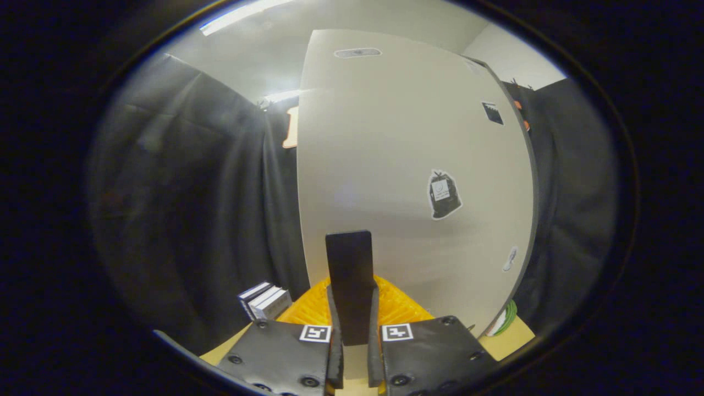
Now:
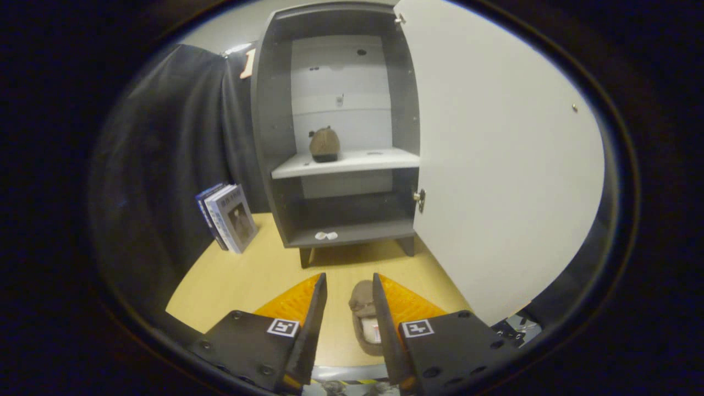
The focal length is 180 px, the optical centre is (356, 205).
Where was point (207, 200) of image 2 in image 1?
[251, 303]
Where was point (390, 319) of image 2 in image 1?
on the gripper
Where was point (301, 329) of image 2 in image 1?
on the gripper
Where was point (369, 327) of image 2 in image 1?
out of view
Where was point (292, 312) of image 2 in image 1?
on the gripper
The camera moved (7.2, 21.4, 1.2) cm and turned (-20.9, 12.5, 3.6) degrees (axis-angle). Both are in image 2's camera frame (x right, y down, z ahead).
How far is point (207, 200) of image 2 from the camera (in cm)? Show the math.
Match in image 1: (251, 303)
Lens distortion: too large to triangulate
Depth by eye ≈ 42.3 cm
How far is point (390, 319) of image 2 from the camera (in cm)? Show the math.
Match in image 1: it moves with the camera, so can't triangulate
Depth by eye ≈ 7.5 cm
